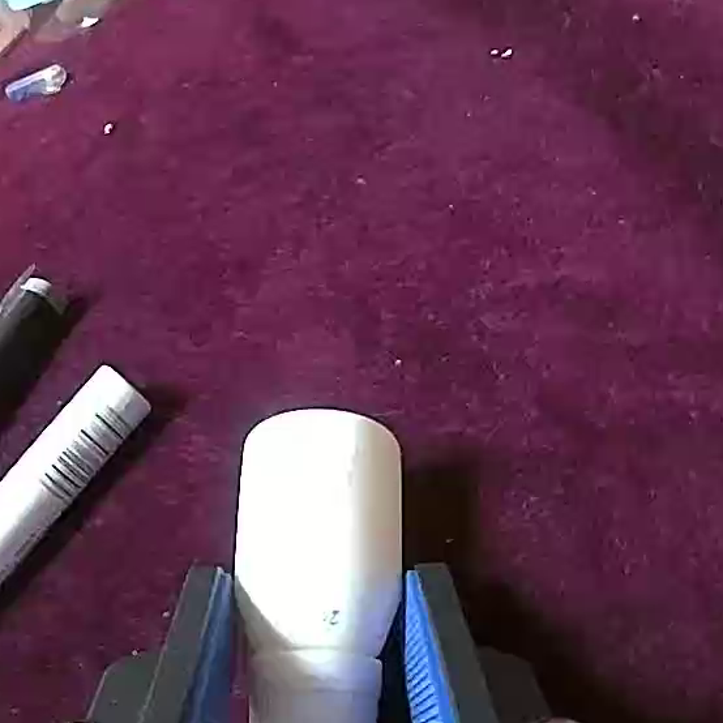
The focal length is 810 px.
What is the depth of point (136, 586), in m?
0.153
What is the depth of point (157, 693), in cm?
8.7
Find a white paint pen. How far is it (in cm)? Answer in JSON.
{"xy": [82, 436], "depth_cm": 16.4}
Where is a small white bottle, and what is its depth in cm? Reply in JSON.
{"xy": [323, 553], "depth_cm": 11.0}
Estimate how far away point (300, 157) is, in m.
0.216
